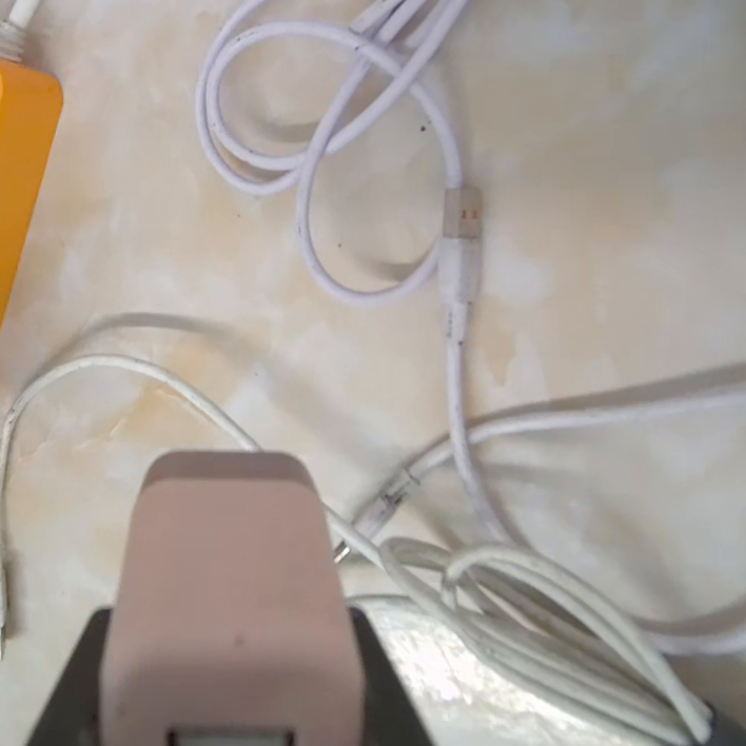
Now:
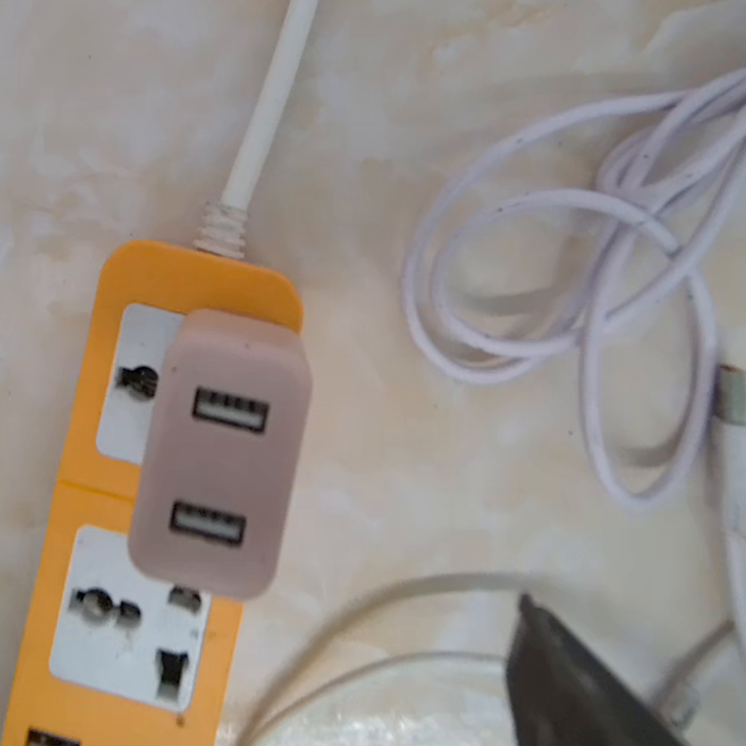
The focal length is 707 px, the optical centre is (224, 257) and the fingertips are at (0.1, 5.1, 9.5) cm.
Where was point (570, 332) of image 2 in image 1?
[317, 150]
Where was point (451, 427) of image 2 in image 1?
[248, 233]
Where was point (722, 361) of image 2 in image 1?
[466, 184]
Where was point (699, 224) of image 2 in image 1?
[417, 45]
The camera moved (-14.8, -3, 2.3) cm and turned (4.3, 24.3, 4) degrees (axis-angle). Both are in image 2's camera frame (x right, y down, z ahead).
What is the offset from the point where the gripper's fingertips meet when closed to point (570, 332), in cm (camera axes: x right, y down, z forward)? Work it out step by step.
In image 1: (317, 150)
Lens distortion: small
Without the rotation = (317, 150) rotated by (-4.3, -24.3, -4) degrees = (5, 206)
Disparity in x = 5 - 570 = -565 px
Pixels from centre = 5 - 224 = -219 px
Depth = (focal length * move right - pixels from centre * move ahead) / disparity = (707 * (-14.8) - (-219) * 2.3) / (-565) = (-10463.6 - (-503.7)) / (-565) = -9959.9 / (-565) = 17.6 cm
Right of the camera = (x - centre x) * depth / focal length = (570 - 224) * 17.6 / 707 = 8.6 cm
Down from the camera = (y - centre y) * depth / focal length = (332 - 257) * 17.6 / 707 = 1.9 cm
Offset = (right, down, depth) - fingertips = (8.6, 1.9, 17.6) - (0.1, 5.1, 9.5) = (8.5, -3.2, 8.1) cm
Between the fingers? no
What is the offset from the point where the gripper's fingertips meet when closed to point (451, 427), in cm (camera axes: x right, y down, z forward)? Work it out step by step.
In image 1: (248, 233)
Lens distortion: small
Without the rotation = (248, 233) rotated by (-4.3, -24.3, -4) degrees = (-67, 297)
Disparity in x = -67 - 451 = -518 px
Pixels from centre = -67 - 224 = -291 px
Depth = (focal length * move right - pixels from centre * move ahead) / disparity = (707 * (-14.8) - (-291) * 2.3) / (-518) = (-10463.6 - (-669.3)) / (-518) = -9794.3 / (-518) = 18.9 cm
Right of the camera ~ 6.1 cm
Down from the camera ~ 4.3 cm
Offset = (right, down, depth) - fingertips = (6.1, 4.3, 18.9) - (0.1, 5.1, 9.5) = (6.0, -0.8, 9.4) cm
Between the fingers? no
